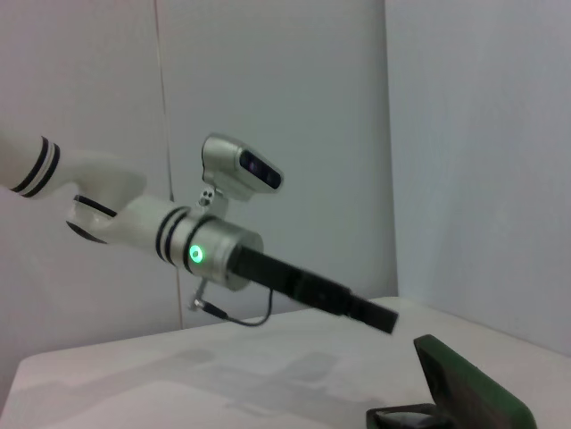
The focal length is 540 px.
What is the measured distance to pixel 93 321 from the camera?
2.561 ft

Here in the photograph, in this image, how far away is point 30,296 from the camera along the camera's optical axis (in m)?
0.747

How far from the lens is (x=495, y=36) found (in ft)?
2.167

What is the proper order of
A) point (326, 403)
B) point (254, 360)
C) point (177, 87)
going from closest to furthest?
point (326, 403) → point (254, 360) → point (177, 87)

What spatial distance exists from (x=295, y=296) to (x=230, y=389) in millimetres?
227

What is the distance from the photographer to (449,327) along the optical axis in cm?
76.0

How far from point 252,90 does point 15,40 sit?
1.053 ft

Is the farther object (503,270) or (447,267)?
(447,267)

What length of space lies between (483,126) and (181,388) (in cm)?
48.9

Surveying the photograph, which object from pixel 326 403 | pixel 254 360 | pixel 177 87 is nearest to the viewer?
pixel 326 403

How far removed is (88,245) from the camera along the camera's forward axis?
30.15 inches

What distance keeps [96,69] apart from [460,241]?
1.832 ft

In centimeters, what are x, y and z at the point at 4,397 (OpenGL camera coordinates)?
(-39.2, -24.7, -74.5)

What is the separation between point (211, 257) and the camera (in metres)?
0.454

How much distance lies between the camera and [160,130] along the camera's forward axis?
78.2cm

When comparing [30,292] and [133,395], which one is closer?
[133,395]

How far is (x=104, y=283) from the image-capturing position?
0.780m

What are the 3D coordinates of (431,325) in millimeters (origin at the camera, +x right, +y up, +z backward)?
(200, -156, -775)

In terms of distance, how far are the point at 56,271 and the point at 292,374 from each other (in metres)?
0.365

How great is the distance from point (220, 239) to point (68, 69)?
0.424 m

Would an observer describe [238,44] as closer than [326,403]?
No

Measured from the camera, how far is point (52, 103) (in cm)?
73.0

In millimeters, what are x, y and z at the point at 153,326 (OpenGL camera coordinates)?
(-206, -165, -812)
